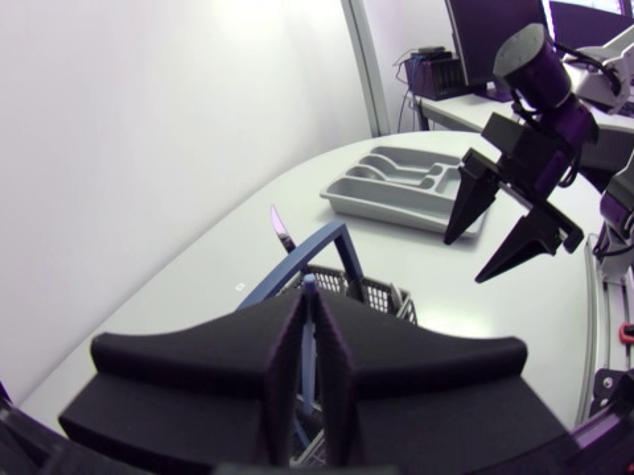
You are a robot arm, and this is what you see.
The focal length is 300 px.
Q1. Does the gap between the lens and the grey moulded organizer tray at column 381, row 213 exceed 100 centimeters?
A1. No

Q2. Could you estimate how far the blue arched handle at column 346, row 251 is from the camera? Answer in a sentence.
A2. The blue arched handle at column 346, row 251 sits about 32.3 centimeters away.

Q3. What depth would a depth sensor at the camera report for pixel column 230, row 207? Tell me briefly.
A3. About 86.8 centimeters from the camera.

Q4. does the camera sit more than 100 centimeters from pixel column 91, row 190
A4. No

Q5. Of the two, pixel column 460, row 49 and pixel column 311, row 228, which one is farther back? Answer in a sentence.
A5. It's pixel column 460, row 49.

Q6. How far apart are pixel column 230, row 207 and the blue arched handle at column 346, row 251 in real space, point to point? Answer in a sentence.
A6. My estimate is 62.7 centimeters.

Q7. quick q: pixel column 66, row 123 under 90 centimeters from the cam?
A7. Yes

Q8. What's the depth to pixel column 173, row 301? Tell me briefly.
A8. 58.9 centimeters, roughly.

